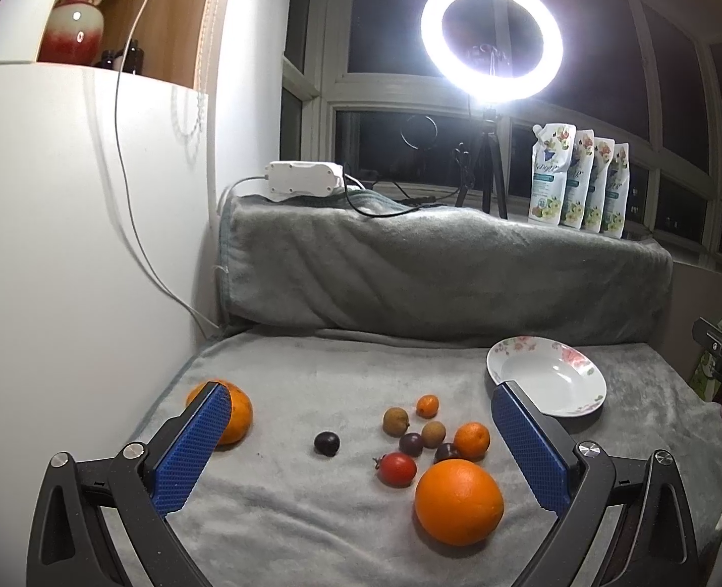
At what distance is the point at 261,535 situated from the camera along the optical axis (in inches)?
7.13

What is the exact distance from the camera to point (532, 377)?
37.4 cm

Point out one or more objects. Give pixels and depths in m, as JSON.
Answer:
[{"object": "mandarin", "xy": [472, 440], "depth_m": 0.259}]

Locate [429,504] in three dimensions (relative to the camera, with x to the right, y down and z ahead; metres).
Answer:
(0.050, 0.153, 0.183)

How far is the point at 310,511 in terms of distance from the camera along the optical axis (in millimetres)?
209

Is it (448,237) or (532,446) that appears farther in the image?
(448,237)

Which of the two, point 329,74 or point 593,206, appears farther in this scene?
point 329,74

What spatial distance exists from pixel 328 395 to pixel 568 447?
31.8 cm

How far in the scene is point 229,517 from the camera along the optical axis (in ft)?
0.626

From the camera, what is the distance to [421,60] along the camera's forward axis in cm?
91.8

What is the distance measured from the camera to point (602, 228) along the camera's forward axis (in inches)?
21.85

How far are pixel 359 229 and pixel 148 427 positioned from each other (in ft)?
1.212

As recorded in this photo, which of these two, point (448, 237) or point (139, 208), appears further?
point (448, 237)

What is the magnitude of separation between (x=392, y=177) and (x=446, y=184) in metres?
0.221

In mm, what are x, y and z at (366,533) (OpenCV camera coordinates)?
(4, 189, 192)

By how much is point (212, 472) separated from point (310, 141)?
3.555 feet

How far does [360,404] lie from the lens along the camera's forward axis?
1.130ft

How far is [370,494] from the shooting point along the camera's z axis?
0.754 feet
